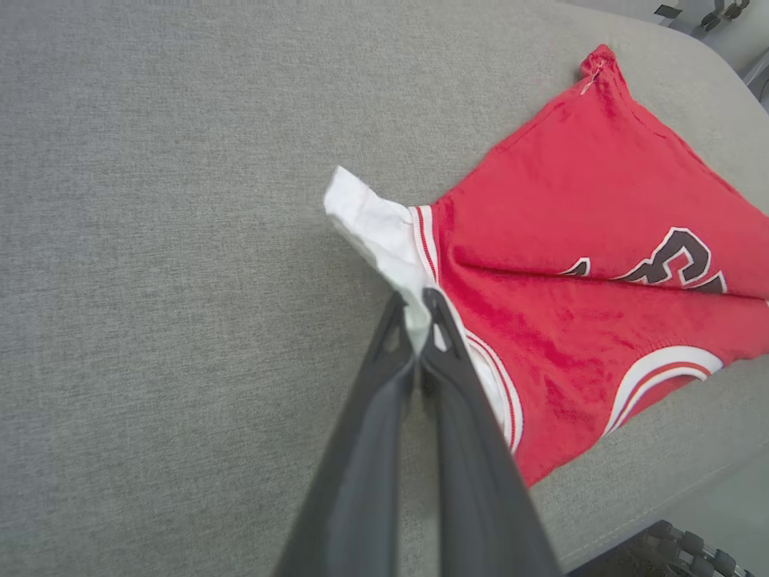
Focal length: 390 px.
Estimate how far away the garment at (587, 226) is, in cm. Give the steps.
Actual size ≈ 20.4 cm
Endpoints: (532, 120), (672, 389)
Size in the image = sqrt((672 - 532)^2 + (389 - 120)^2) = 303 px
Distance from the camera = focal length * actual size / size in the image = 390 * 20.4 / 303 = 26.3 cm
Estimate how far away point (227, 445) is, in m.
0.167
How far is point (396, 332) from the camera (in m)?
0.090
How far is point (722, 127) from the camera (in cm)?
42.9
